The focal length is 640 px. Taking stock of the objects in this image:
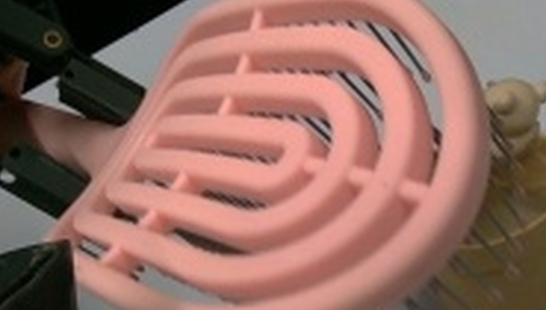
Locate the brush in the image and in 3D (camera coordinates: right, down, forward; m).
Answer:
(441, 196), at (0.024, 0.006, 0.091)

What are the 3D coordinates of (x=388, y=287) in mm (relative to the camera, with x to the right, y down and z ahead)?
(16, 19, 89)

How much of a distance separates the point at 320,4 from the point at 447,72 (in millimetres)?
37

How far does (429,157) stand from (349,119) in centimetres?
1.6

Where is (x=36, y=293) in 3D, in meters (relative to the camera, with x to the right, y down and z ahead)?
(-0.027, 0.016, 0.076)

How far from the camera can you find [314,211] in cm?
10.3

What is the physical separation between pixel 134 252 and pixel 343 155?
0.152 feet

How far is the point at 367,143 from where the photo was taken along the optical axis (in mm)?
107

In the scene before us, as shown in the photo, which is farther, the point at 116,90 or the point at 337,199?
the point at 116,90

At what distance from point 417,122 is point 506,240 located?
0.563 ft

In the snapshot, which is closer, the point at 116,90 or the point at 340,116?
the point at 340,116

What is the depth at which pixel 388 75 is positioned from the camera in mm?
108

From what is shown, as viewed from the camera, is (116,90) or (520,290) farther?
(520,290)

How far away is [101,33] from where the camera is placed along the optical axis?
1195mm

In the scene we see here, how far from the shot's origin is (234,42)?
0.476 feet

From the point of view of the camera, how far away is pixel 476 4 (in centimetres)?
48.3

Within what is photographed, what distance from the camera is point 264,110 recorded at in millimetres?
134

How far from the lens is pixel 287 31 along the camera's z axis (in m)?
0.131
